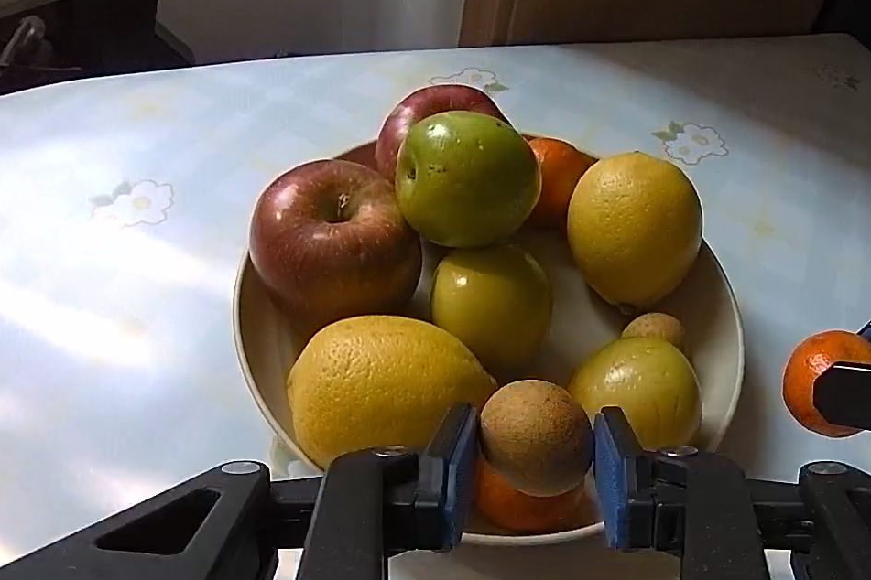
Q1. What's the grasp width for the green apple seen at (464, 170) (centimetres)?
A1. roughly 4.8 centimeters

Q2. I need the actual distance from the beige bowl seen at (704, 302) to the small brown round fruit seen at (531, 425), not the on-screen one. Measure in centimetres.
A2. About 16.6 centimeters, straight-line.

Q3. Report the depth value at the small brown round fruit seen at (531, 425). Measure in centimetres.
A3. Somewhere near 13.5 centimeters.

